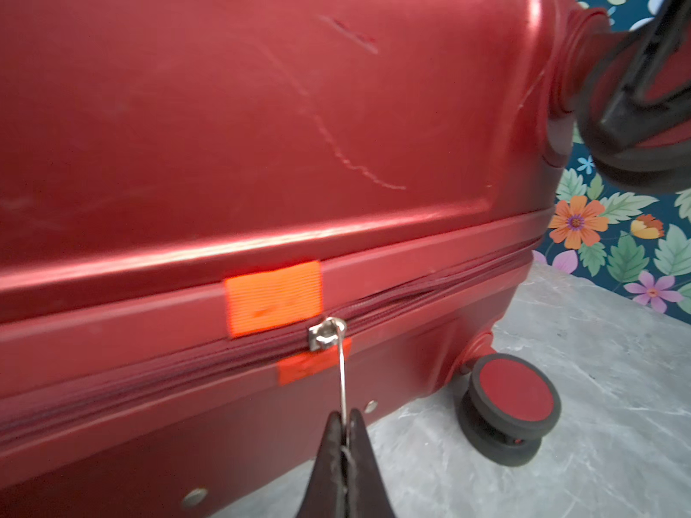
**Should the end effector go left or right so it's aligned with the zipper at <141, 380>?**
It's left for the zipper at <141, 380>.

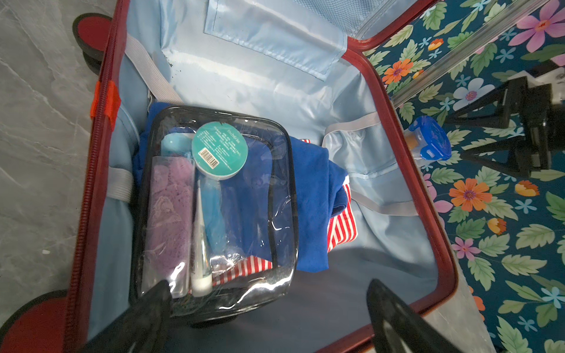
**Should the end effector go left or right so it's aligned with the red-and-white striped cloth at <342, 228>?**
It's right for the red-and-white striped cloth at <342, 228>.

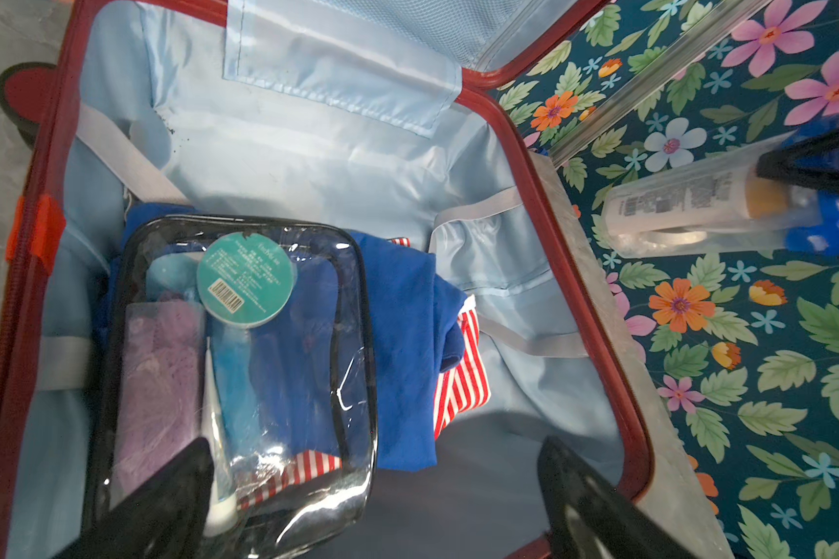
**Should the end effector go left or right so it's aligned with the red-and-white striped cloth at <461, 394>?**
It's right for the red-and-white striped cloth at <461, 394>.

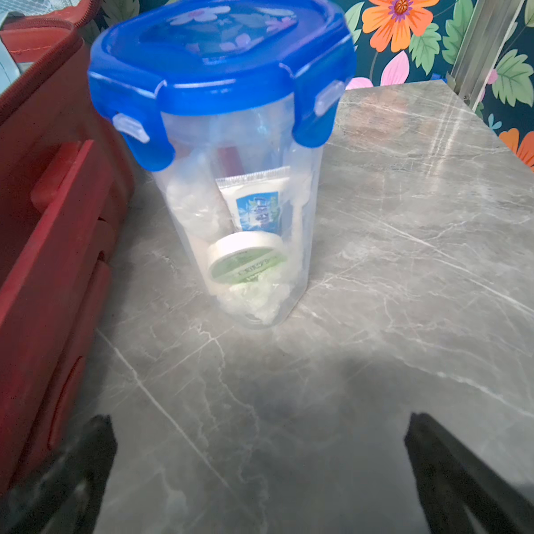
**Should the end effector go left or right so it's aligned with the blue clip-on lid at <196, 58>?**
It's left for the blue clip-on lid.

